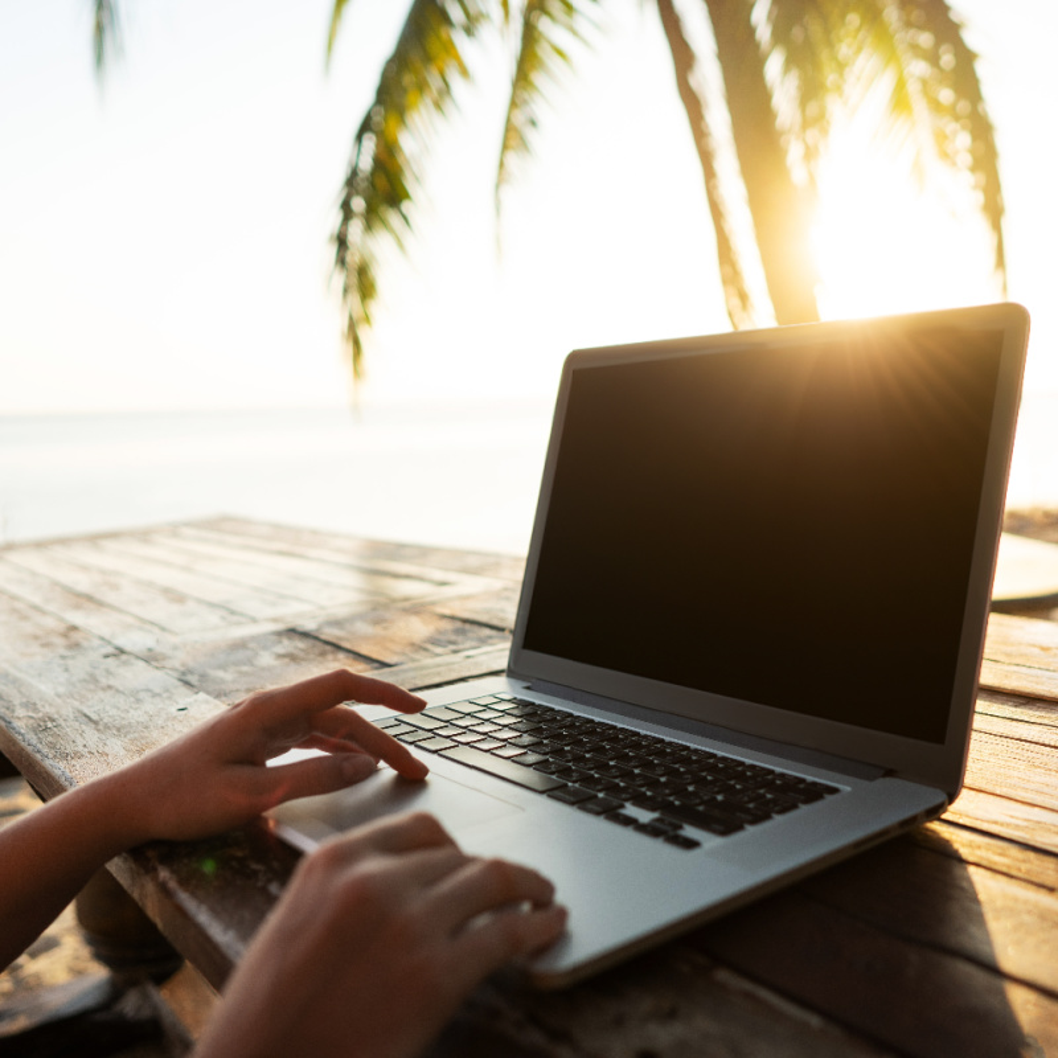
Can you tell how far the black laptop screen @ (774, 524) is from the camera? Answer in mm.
671 millimeters
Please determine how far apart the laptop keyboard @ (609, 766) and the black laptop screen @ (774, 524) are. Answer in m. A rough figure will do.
0.17 meters
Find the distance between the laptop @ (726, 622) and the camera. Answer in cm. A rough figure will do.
68 centimeters
